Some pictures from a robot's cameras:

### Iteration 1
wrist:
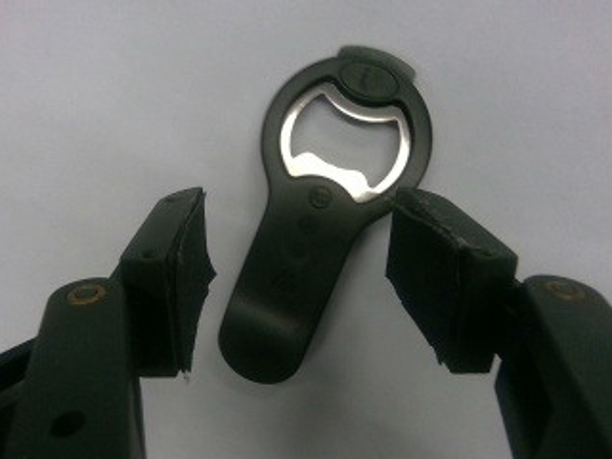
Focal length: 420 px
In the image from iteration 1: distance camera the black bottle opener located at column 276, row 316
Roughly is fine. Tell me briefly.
0.12 m from the camera.

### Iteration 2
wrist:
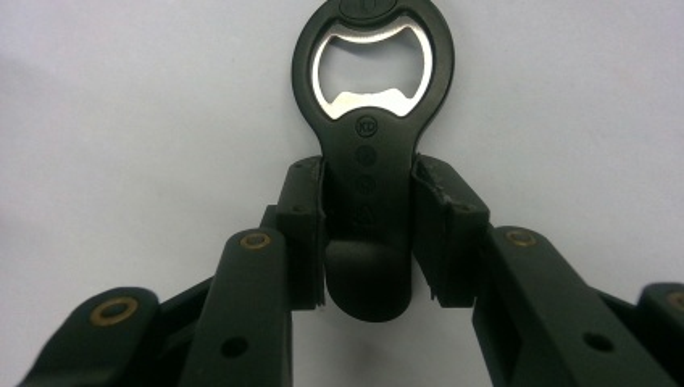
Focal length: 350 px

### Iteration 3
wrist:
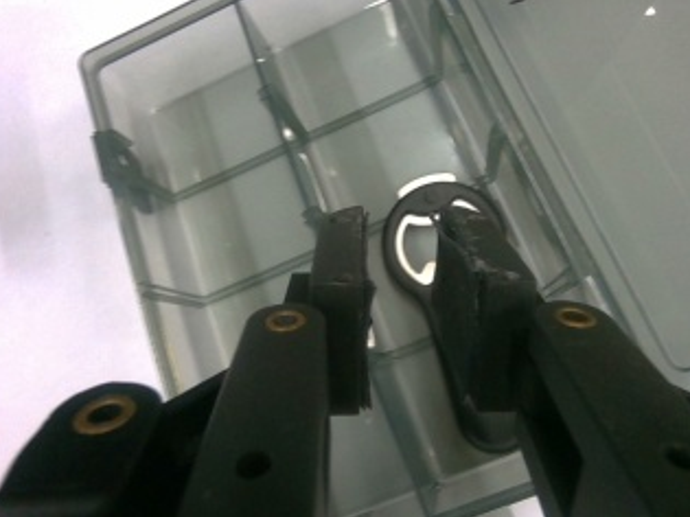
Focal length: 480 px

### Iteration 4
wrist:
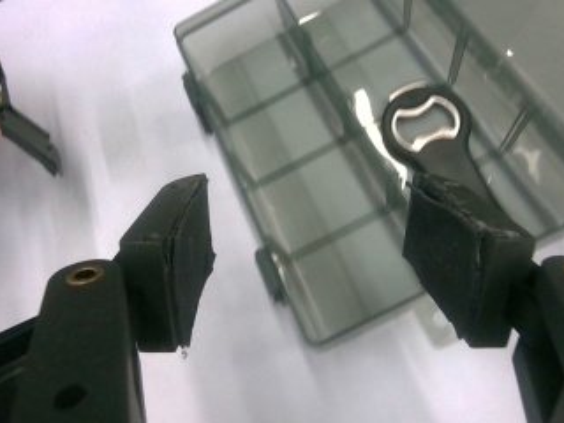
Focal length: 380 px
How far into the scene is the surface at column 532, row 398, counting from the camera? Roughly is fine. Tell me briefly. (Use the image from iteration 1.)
Approximately 0.07 m.
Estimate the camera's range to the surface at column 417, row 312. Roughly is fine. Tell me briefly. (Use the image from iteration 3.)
I'd estimate 0.18 m.
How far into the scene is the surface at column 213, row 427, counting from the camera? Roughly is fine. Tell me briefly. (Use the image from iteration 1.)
0.13 m, roughly.
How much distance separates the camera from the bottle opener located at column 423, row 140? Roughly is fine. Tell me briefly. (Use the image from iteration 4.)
Around 0.21 m.
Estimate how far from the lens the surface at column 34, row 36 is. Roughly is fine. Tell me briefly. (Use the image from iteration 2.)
Close to 0.12 m.
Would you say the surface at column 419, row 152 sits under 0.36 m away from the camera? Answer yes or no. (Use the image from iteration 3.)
Yes
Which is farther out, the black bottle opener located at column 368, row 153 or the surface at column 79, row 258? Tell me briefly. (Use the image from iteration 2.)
The surface at column 79, row 258 is further.
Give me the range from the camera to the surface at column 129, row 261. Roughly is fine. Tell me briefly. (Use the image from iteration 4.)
I'd estimate 0.07 m.
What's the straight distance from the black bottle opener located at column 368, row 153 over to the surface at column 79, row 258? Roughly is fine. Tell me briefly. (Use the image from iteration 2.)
Estimated: 0.12 m.
